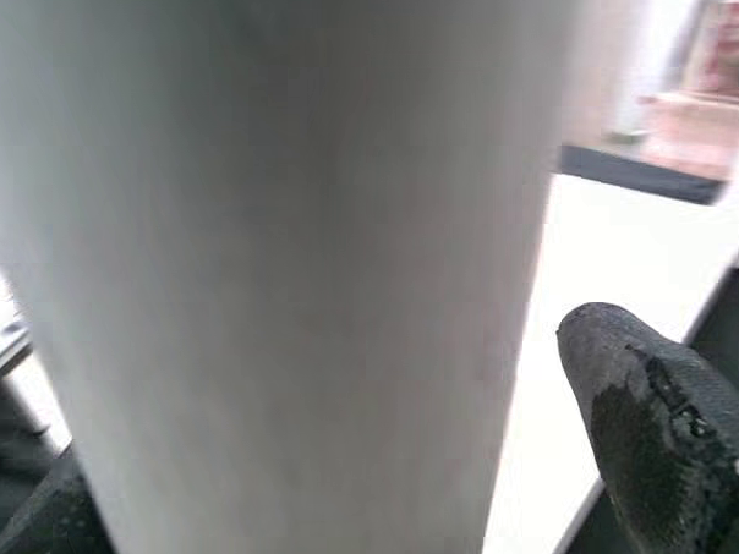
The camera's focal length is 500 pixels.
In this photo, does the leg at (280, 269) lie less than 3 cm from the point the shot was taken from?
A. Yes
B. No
B.
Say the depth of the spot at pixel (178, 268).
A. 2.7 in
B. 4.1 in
A.
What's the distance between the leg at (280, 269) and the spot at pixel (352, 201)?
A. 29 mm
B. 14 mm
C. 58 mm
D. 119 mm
B.
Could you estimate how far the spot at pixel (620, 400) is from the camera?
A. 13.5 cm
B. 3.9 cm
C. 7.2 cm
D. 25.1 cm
C.
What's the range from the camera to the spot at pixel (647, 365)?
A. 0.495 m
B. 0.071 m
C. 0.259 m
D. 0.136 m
B.
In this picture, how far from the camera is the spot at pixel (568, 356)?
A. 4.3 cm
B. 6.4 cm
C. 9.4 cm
C.
